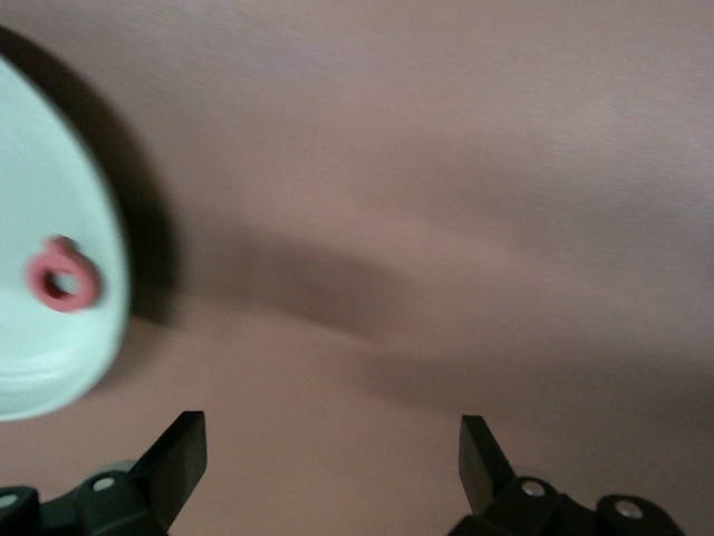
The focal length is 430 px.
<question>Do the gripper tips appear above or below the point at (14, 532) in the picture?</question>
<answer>The gripper tips appear above the point at (14, 532) in the picture.</answer>
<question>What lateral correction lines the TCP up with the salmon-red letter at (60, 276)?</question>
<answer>Something like 0.138 m to the left.</answer>
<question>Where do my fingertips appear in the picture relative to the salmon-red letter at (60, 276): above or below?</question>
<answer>In the picture, the fingertips are below the salmon-red letter at (60, 276).</answer>
